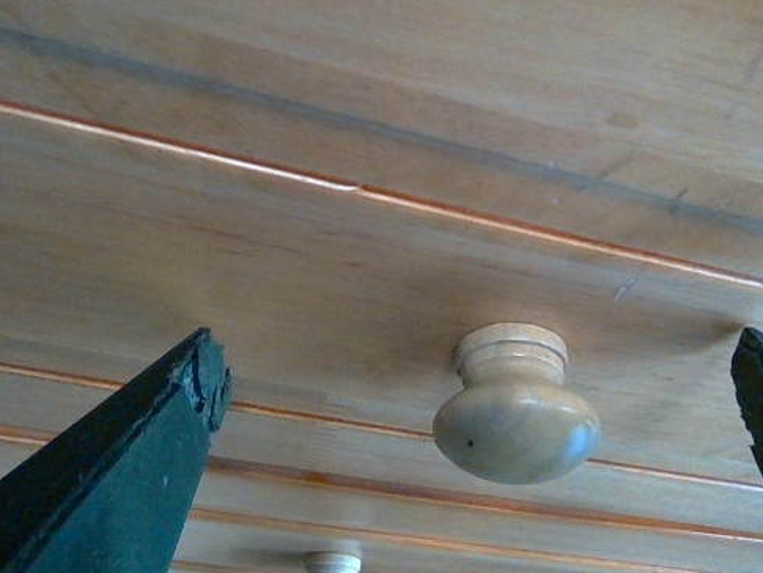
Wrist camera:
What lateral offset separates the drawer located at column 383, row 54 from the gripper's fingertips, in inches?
0.4 inches to the left
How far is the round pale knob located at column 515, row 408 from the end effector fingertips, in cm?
About 1.5 centimeters
